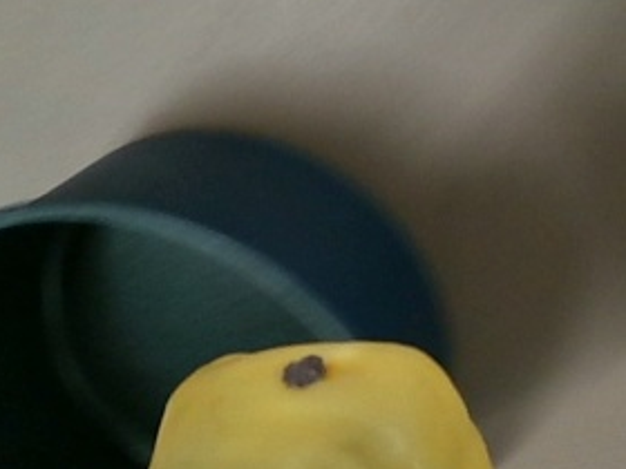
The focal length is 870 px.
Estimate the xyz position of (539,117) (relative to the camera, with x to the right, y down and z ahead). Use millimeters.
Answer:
(69, -36, 259)

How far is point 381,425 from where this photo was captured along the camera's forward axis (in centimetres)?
13.0

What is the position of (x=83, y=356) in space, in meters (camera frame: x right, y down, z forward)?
(-0.086, 0.046, 0.335)

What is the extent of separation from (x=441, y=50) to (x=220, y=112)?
0.257 feet

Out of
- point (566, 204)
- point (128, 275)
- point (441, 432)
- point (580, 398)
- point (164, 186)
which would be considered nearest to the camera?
point (441, 432)

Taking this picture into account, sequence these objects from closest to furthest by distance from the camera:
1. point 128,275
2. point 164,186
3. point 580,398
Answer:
point 164,186 → point 580,398 → point 128,275

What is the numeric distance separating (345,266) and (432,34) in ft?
0.256

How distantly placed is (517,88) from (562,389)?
0.353ft

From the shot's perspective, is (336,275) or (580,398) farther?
(580,398)

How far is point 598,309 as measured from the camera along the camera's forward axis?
278 millimetres

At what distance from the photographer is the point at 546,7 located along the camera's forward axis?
0.246m

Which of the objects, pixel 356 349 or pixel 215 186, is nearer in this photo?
pixel 356 349

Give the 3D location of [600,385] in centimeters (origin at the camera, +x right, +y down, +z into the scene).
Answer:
(9.8, 5.2, 28.9)

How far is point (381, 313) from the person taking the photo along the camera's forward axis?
23.8 centimetres

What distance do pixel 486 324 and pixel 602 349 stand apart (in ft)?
0.130

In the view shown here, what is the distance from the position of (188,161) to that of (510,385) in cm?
13.5

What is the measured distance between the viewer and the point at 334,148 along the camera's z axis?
285 millimetres

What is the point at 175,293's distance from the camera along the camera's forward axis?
1.029 ft

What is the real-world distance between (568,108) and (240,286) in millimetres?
127

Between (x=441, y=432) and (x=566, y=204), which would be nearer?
(x=441, y=432)

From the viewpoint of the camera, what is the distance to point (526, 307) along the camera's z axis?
0.286 meters

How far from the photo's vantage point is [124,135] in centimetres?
30.7

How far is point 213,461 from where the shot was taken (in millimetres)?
133
